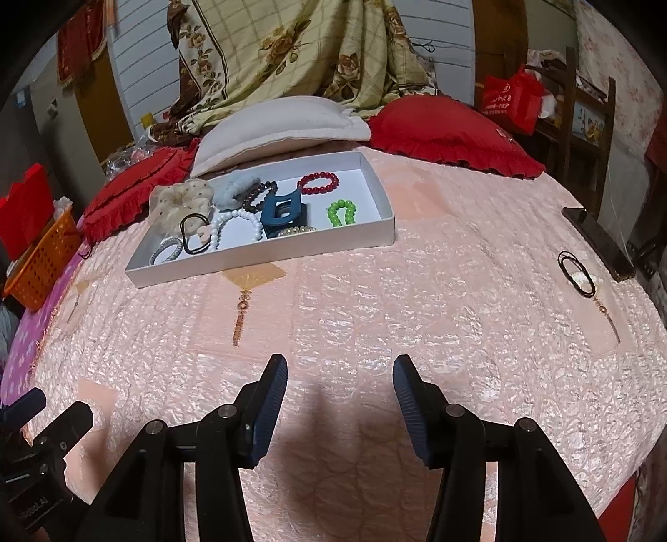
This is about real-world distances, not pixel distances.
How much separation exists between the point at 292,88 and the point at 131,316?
84.9cm

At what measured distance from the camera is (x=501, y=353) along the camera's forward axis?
170 millimetres

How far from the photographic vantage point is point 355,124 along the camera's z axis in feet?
1.346

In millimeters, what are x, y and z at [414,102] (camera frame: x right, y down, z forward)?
(178, -437, 440)

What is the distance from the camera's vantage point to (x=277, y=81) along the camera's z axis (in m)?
0.682

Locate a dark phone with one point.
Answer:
(598, 244)

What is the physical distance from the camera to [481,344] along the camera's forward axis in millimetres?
178

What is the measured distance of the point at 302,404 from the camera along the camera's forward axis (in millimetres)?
168

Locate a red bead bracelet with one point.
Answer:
[318, 183]

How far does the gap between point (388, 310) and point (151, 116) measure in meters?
1.435

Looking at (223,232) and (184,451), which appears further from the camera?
(223,232)

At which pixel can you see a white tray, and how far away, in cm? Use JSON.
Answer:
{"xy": [259, 260], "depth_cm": 26.2}

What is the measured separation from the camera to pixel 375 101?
0.805 metres

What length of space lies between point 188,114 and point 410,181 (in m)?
0.987

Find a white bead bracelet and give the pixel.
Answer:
(234, 222)

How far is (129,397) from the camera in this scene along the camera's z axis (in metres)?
0.175

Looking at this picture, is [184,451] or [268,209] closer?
[184,451]

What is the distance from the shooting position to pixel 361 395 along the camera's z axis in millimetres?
168

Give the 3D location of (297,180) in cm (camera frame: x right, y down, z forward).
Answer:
(-6.2, -18.5, 38.1)

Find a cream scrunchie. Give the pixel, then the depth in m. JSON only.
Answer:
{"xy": [179, 203], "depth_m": 0.333}

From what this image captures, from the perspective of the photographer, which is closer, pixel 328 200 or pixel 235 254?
pixel 235 254

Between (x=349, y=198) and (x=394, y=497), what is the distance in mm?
330

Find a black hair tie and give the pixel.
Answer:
(577, 273)
